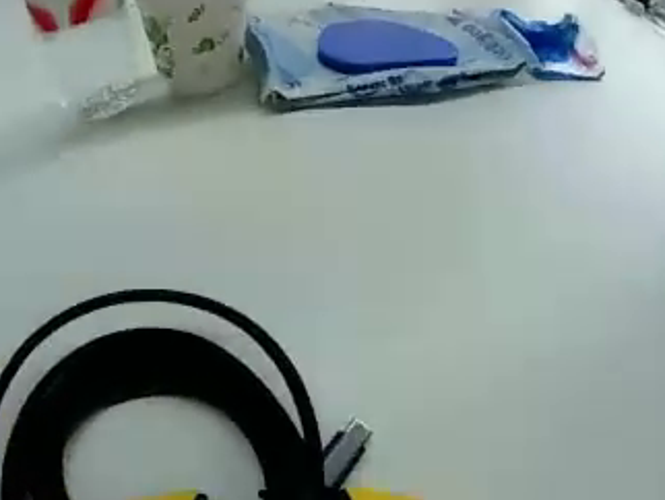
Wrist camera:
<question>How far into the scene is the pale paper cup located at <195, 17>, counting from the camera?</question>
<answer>0.199 meters</answer>
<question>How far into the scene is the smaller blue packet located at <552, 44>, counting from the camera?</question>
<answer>0.354 meters</answer>
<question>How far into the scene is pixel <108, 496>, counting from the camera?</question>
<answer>0.105 meters</answer>
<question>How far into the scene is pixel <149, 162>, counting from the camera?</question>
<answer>0.202 meters</answer>
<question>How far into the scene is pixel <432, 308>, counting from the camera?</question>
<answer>0.164 meters</answer>
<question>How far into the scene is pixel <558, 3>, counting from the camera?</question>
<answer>0.564 meters</answer>
